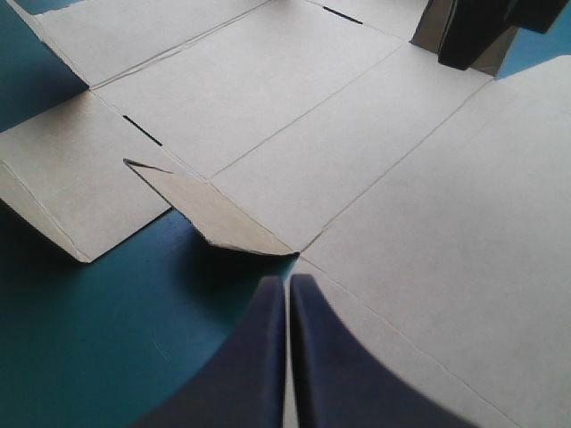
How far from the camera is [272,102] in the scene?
0.421m

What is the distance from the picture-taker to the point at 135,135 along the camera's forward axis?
395mm

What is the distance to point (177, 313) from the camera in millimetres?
282

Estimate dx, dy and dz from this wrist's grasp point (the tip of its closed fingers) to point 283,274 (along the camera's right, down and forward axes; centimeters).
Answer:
(-0.1, 2.4, 17.8)

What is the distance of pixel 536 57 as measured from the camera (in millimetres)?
452

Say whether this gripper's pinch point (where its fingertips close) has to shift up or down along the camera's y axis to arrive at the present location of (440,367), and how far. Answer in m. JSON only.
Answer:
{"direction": "down", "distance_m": 0.069}

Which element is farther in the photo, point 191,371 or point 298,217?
point 298,217

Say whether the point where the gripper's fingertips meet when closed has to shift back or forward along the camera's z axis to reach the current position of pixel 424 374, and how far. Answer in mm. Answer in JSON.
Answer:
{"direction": "forward", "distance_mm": 132}

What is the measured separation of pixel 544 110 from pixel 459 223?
0.163 meters

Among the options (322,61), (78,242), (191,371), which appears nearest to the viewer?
(191,371)

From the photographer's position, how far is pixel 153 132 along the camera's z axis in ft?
1.304

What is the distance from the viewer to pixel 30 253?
316mm

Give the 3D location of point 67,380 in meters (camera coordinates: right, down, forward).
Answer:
(-0.124, 0.109, 0.257)

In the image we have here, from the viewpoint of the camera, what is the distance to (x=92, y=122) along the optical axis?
409 millimetres

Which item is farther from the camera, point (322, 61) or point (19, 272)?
point (322, 61)

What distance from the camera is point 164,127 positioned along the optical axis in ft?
1.314

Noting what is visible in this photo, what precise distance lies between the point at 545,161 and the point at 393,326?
0.198 metres

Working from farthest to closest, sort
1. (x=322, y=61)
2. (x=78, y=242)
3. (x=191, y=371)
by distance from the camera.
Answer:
(x=322, y=61) > (x=78, y=242) > (x=191, y=371)

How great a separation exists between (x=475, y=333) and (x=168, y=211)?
0.738 feet

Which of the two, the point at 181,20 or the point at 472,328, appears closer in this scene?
the point at 472,328

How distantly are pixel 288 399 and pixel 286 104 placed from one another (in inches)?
10.29

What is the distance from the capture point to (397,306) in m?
0.280

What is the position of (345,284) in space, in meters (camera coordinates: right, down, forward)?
(0.042, 0.061, 0.290)

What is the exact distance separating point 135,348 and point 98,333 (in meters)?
0.027

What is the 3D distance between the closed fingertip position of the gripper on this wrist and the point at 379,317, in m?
0.172

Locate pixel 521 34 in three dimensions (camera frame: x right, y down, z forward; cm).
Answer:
(25.9, -17.1, 48.2)

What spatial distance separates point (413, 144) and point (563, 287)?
0.153 metres
